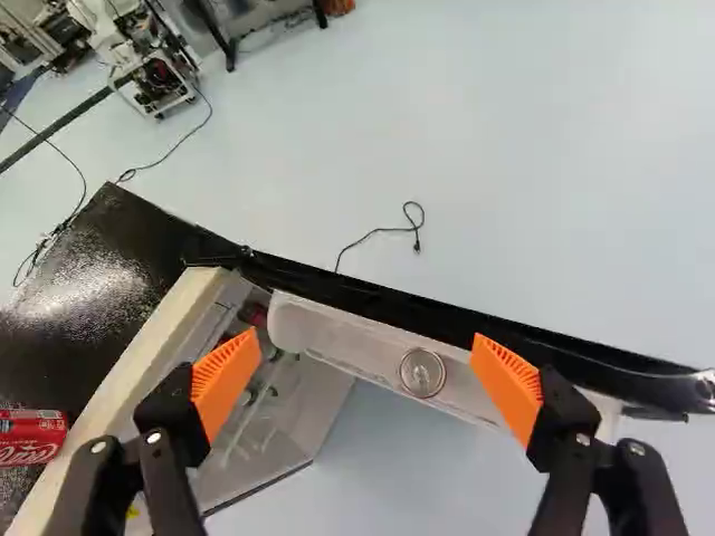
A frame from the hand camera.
point-to-point distance the surface at column 301, row 159–the surface at column 431, row 128:
77.8 cm.
the surface at column 117, row 145 vs the surface at column 549, row 421 depth delta:
219.2 cm.
distant one of the surface at column 577, row 163, the surface at column 301, row 159:
The surface at column 301, row 159.
distance the surface at column 549, row 421 to the surface at column 566, row 267:
112.7 cm.
the surface at column 566, row 267 distance from lens:
99.8 cm.
the surface at column 366, row 318 depth (from camera):
33.4 cm.
